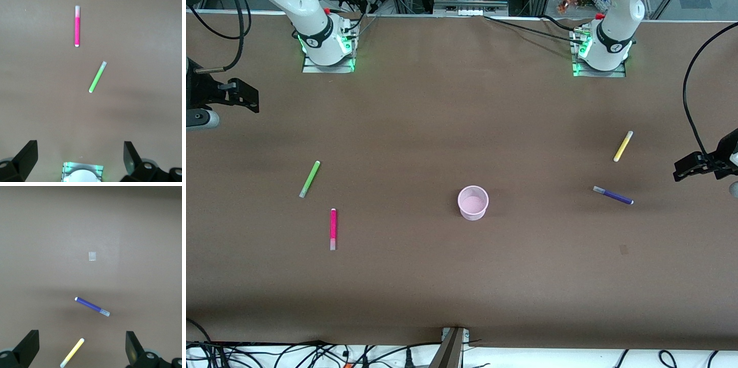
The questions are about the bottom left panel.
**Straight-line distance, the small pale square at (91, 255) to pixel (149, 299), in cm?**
25.4 cm.

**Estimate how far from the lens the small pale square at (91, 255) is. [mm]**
506 mm.

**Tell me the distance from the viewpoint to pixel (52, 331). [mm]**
526 mm.

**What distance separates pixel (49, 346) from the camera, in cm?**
53.0 cm.

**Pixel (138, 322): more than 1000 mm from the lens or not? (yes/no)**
No.

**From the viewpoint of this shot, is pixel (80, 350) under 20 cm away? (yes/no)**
No.

